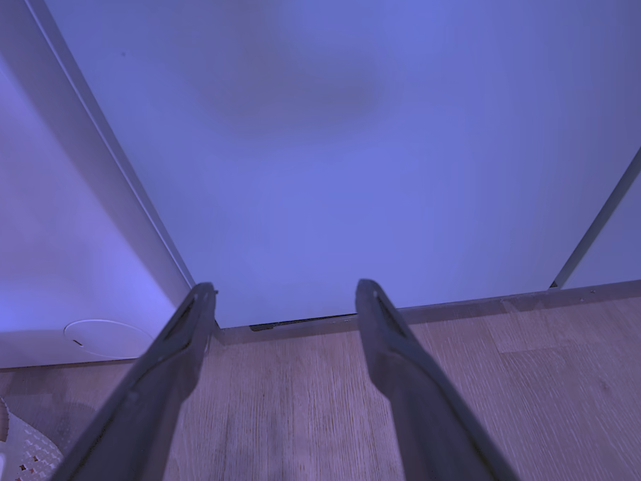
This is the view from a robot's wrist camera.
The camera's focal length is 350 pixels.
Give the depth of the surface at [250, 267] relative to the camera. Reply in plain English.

The distance between the lens and the surface at [250, 267] is 0.350 m.

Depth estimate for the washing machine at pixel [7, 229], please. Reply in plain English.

The washing machine at pixel [7, 229] is at a depth of 0.266 m.

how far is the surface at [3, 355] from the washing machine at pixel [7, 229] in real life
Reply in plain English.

distance from the washing machine at pixel [7, 229] to the surface at [3, 355] is roughly 0.300 m

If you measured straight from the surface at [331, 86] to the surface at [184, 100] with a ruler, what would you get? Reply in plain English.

The surface at [184, 100] lies at a distance from the surface at [331, 86] of about 0.097 m.

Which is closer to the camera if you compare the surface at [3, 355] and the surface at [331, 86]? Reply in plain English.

The nearer to the camera, of the surface at [3, 355] and the surface at [331, 86], is the surface at [331, 86].

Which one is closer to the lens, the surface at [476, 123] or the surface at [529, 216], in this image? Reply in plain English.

For the surface at [476, 123] versus the surface at [529, 216], closer to the camera is the surface at [476, 123].

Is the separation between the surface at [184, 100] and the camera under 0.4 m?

Yes.

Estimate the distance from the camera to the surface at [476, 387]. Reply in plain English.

The surface at [476, 387] is at a depth of 0.459 m.

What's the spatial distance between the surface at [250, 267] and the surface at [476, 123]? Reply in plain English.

The surface at [476, 123] lies at a distance from the surface at [250, 267] of about 0.234 m.

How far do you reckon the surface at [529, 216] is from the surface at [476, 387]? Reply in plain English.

Measured in 3D, the distance from the surface at [529, 216] to the surface at [476, 387] is 0.237 m.

